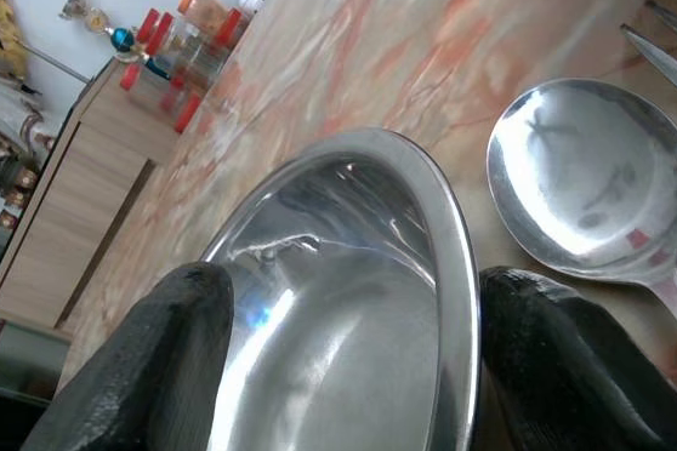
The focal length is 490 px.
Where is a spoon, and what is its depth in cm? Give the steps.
Position in the image: (591, 183)
Opposite edges: (583, 278), (674, 123)
Size in the image = √((674 − 583)² + (278 − 123)²) = 180 px
Physical size ≈ 3.8 cm
Depth = focal length × physical size ÷ size in the image = 490 × 3.8 ÷ 180 = 10.3 cm
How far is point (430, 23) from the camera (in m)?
0.24
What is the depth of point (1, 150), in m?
1.31
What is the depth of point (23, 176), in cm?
113.1
